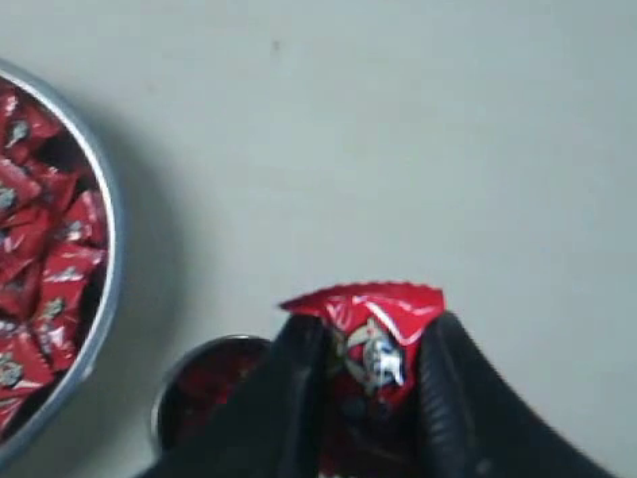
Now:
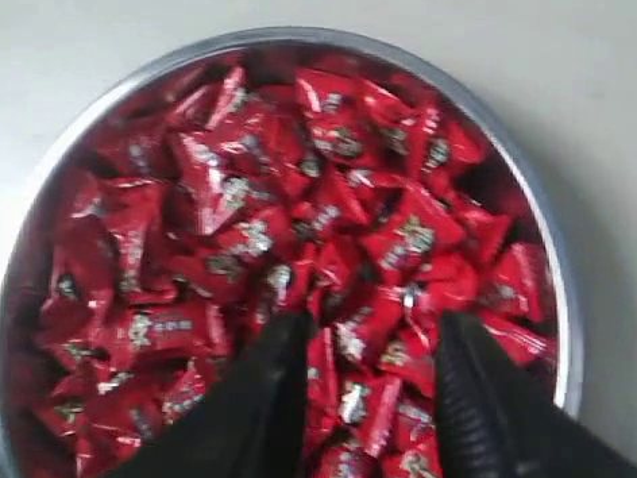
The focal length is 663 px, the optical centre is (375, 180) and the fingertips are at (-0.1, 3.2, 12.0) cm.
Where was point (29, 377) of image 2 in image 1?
out of view
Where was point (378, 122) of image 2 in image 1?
out of view
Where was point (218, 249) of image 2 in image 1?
out of view
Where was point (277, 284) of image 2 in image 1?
out of view
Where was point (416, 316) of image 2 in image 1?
[1, 256]
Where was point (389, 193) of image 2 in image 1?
out of view
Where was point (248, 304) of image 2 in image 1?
out of view
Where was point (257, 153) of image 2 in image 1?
out of view
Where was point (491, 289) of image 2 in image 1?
[65, 226]
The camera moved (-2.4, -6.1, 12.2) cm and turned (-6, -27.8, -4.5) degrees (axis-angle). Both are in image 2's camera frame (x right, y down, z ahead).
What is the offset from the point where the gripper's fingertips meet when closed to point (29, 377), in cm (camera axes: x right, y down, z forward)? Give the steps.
Same point in image 1: out of view, so can't triangulate
Estimated depth ~ 27.0 cm
Right of the camera ~ -13.9 cm
Down from the camera ~ 7.9 cm
Offset = (right, down, depth) - fingertips = (-13.9, 7.9, 27.0) - (-0.1, 3.2, 12.0) = (-13.8, 4.7, 15.0) cm
Between the fingers? no
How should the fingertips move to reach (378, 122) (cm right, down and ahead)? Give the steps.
Same point in image 1: out of view, so can't triangulate
Estimated depth ~ 27.4 cm
Right of the camera = (x - centre x) * depth / focal length = (378 - 375) * 27.4 / 663 = 0.1 cm
Down from the camera = (y - centre y) * depth / focal length = (122 - 180) * 27.4 / 663 = -2.4 cm
Offset = (right, down, depth) - fingertips = (0.1, -2.4, 27.4) - (-0.1, 3.2, 12.0) = (0.2, -5.6, 15.4) cm
Between the fingers? no
